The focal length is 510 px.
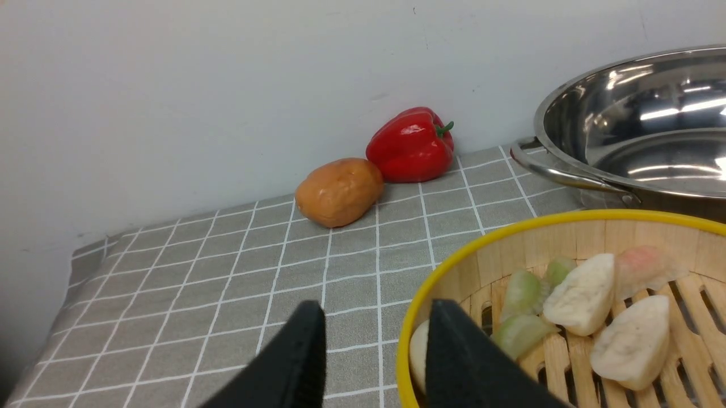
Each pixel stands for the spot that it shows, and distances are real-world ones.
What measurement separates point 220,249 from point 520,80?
1.181 ft

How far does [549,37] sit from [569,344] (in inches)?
13.69

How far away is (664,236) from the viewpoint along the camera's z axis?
312 mm

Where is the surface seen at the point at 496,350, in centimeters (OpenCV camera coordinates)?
(2.3, 2.5, 9.2)

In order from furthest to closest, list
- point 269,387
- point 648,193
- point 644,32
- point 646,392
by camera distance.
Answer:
point 644,32 > point 648,193 > point 646,392 > point 269,387

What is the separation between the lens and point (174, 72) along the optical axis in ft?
1.731

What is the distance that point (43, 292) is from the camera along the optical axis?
2.197 feet

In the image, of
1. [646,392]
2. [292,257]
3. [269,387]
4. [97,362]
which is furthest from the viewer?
[292,257]

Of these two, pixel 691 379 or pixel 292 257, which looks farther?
pixel 292 257

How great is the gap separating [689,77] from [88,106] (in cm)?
60.1

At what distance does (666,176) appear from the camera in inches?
17.65

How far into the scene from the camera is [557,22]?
0.514 meters

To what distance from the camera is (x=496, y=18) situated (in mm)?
511

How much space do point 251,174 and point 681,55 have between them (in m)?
0.453

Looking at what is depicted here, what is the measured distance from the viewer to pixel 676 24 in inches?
20.43

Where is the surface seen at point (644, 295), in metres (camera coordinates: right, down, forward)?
(0.168, 0.052, 0.311)

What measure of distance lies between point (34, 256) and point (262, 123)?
34.6 centimetres

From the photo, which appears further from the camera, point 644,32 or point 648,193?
point 644,32

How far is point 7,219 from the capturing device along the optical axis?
61.1 centimetres

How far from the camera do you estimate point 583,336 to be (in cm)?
28.9

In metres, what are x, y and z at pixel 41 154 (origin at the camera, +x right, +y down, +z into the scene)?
(-0.358, -0.062, 0.569)

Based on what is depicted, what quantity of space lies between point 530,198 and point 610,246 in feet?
0.474
